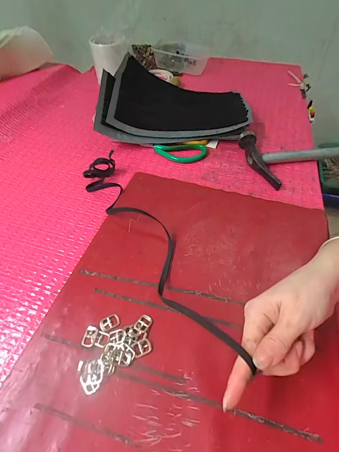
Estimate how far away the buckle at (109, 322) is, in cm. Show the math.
Opposite edges: (99, 328), (119, 318)
Real size ≈ 2.4 cm
Size in pixels = sqrt((119 - 99)^2 + (328 - 318)^2) = 22 px
Focal length ≈ 250 px
Distance from the camera = focal length * real size / size in pixels = 250 * 2.4 / 22 = 27.3 cm
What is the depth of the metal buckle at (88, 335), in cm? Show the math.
Opposite edges: (92, 326), (86, 347)
Real size ≈ 2.3 cm
Size in pixels = sqrt((92 - 86)^2 + (347 - 326)^2) = 22 px
Distance from the camera = focal length * real size / size in pixels = 250 * 2.3 / 22 = 26.1 cm
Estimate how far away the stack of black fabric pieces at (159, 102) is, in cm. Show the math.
Opposite edges: (102, 71), (250, 124)
Real size ≈ 34.0 cm
Size in pixels = sqrt((250 - 102)^2 + (124 - 71)^2) = 157 px
Distance from the camera = focal length * real size / size in pixels = 250 * 34.0 / 157 = 54.1 cm
